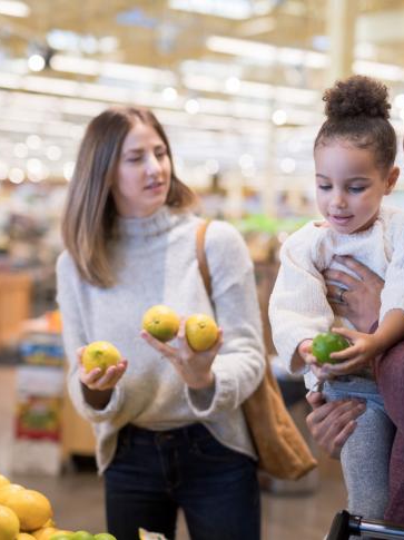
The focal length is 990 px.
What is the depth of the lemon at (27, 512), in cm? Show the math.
Edge pixels: (19, 489), (43, 526)
True size ≈ 9.9 cm
Size in the image = √((43 − 19)² + (526 − 489)²) = 44 px
Distance from the camera = focal length × true size ÷ size in the image = 990 × 9.9 ÷ 44 = 222.8 cm
